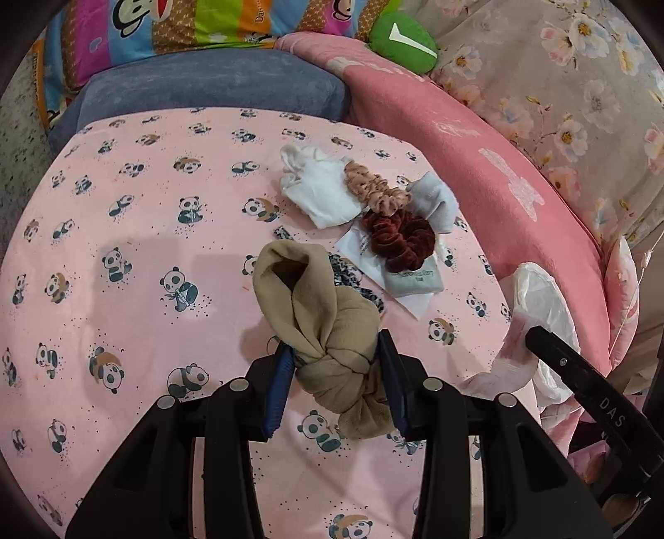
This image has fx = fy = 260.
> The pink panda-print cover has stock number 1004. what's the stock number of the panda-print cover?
1004
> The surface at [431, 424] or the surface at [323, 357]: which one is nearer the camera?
the surface at [431, 424]
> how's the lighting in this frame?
soft and even, fairly bright
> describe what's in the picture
A black two-jaw gripper is at a knotted tan cloth on a pink panda-print surface, with scrunchies and small white items nearby and colorful bedding behind.
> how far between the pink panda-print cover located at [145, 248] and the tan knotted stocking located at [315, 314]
about 17.3 centimetres
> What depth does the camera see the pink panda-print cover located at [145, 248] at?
about 17.3 centimetres
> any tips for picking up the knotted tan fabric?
Close the jaws gently around the thick knot so the soft fabric doesn't slip or unravel.
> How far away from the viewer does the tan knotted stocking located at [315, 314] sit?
about 10.6 centimetres
